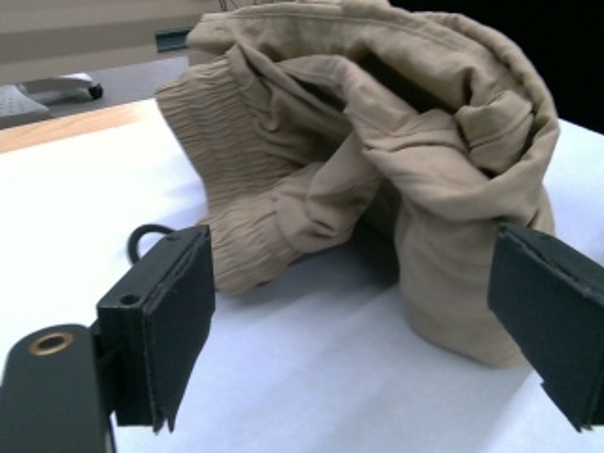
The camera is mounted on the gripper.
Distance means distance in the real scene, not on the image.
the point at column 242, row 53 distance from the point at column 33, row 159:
0.22 m.
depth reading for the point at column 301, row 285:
0.24 m.
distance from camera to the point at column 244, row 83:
0.22 m.
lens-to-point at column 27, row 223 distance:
0.26 m.
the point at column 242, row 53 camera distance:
0.21 m.
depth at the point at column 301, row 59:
0.19 m.
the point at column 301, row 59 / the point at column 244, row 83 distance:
0.04 m.
